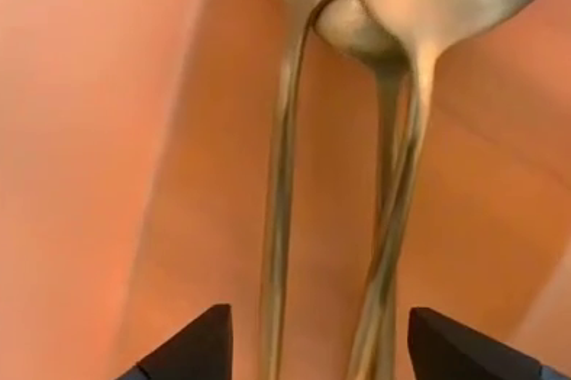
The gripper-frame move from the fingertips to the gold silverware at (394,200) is 0.02 m right, 0.02 m up and 0.02 m forward.
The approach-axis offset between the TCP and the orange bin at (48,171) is 0.03 m.
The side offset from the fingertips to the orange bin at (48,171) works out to 0.08 m left.
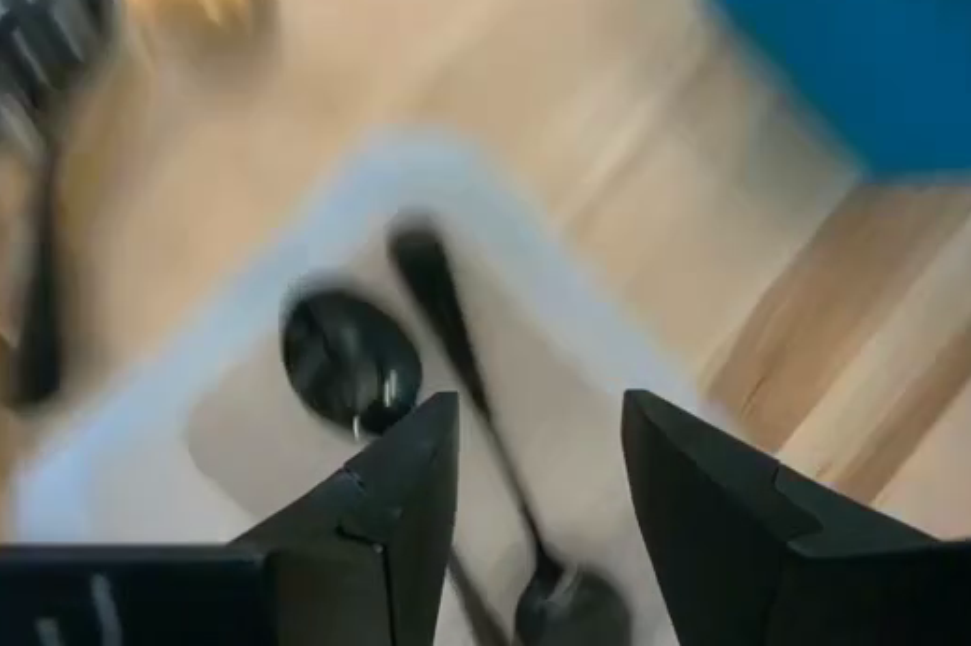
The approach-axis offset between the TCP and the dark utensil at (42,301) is 0.07 m.
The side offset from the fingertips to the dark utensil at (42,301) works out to 0.14 m left.
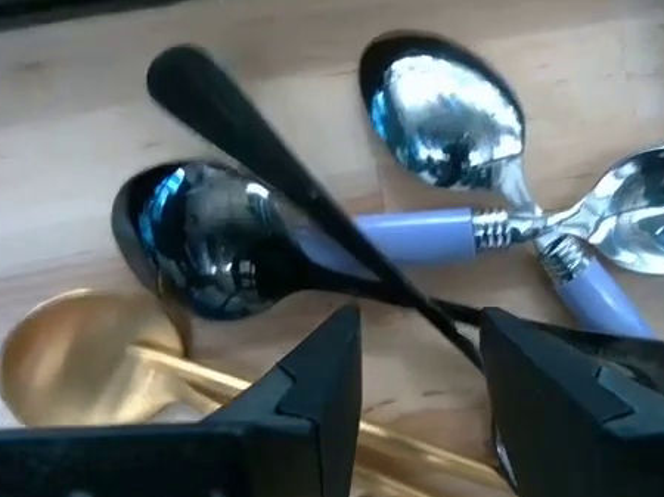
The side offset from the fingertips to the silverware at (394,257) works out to 0.01 m left.
